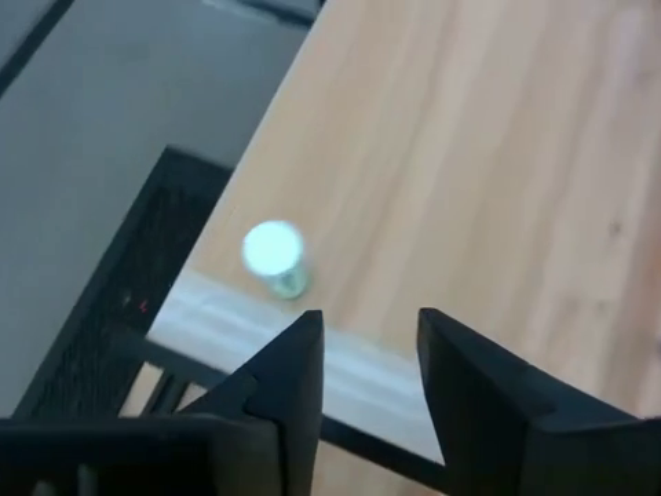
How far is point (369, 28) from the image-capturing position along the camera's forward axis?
12.59 inches

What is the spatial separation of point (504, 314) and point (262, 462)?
384mm

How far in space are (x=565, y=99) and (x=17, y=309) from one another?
55.47 inches

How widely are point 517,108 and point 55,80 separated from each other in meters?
1.620

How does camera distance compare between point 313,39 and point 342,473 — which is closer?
point 313,39

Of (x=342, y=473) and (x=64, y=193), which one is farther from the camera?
(x=64, y=193)

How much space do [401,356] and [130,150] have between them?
1384 mm

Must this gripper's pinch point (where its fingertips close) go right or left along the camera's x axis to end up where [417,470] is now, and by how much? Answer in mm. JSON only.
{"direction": "right", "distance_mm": 36}

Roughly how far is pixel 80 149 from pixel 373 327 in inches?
57.56

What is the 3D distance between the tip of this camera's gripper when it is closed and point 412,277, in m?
0.158

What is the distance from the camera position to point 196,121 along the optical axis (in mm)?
1425

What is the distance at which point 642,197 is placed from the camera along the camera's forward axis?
0.426m

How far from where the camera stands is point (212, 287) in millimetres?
263

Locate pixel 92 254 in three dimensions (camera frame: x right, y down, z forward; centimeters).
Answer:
(-69.1, 1.8, 128.7)

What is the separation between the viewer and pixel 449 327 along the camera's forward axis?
0.093m

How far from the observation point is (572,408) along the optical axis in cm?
6.0

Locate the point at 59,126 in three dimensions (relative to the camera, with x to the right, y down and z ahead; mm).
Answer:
(-882, -397, 1442)

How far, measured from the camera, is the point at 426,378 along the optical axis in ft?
0.323

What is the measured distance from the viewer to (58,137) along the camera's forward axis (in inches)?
56.21

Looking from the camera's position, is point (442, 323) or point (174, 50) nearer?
point (442, 323)

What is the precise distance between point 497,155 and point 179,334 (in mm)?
281

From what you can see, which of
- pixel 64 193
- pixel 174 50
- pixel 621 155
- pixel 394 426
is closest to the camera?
pixel 394 426

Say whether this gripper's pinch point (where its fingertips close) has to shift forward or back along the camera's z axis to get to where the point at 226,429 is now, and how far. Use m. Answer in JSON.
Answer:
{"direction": "back", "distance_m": 0.070}

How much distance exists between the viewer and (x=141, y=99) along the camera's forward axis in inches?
57.58

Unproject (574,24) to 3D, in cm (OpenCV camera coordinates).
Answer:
(27.2, -24.9, 49.4)

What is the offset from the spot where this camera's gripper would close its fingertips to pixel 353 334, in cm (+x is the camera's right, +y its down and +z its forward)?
(0.3, 2.8, 14.1)

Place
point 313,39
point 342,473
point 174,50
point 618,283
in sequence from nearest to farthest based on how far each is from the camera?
point 313,39
point 342,473
point 618,283
point 174,50
